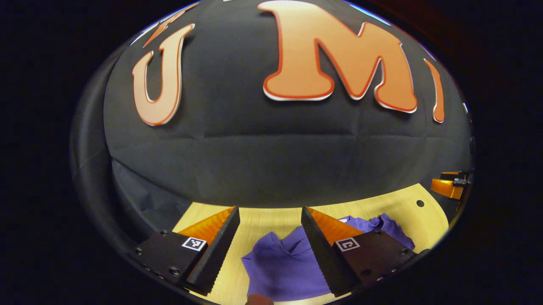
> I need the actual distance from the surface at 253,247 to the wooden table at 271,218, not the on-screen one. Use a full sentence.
Measured point to point, the surface at 253,247 and the wooden table at 271,218 are 14.0 centimeters apart.
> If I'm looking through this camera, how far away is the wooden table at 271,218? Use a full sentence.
The z-distance from the camera to the wooden table at 271,218 is 41.9 centimeters.
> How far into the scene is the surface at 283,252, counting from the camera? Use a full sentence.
The camera sees the surface at 283,252 at a depth of 27.6 centimeters.
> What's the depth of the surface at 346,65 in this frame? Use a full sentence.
The camera depth at the surface at 346,65 is 16.6 centimeters.
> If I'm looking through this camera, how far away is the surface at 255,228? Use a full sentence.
From the look of it, the surface at 255,228 is 37.8 centimeters from the camera.
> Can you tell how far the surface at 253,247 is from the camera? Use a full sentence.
The surface at 253,247 is at a depth of 30.2 centimeters.
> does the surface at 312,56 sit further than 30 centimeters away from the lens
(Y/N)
N
